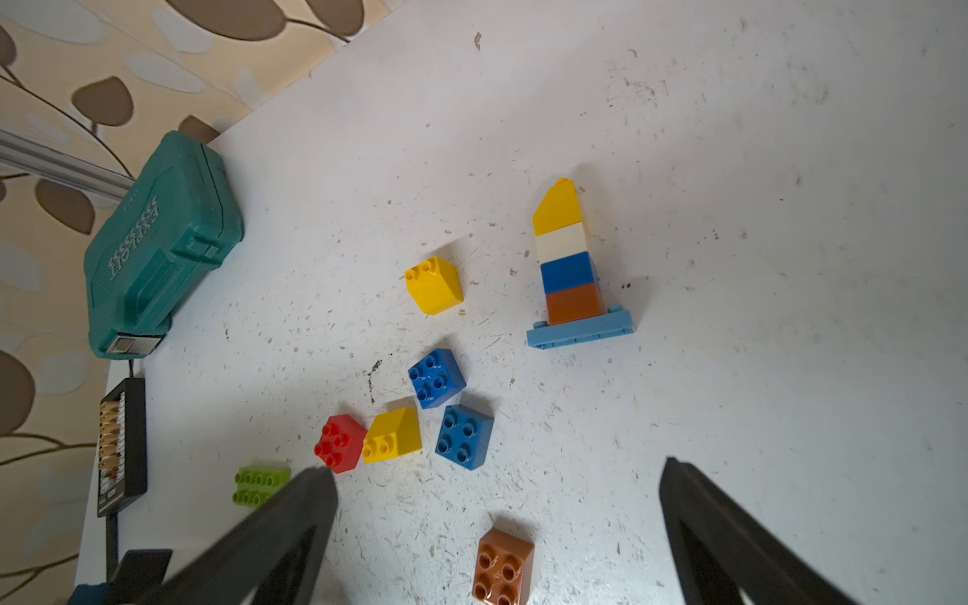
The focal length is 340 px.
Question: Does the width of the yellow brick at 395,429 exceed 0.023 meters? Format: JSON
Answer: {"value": true}

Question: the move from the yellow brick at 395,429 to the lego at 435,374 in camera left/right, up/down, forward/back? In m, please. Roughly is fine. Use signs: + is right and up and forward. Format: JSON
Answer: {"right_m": 0.03, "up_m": 0.04, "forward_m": 0.00}

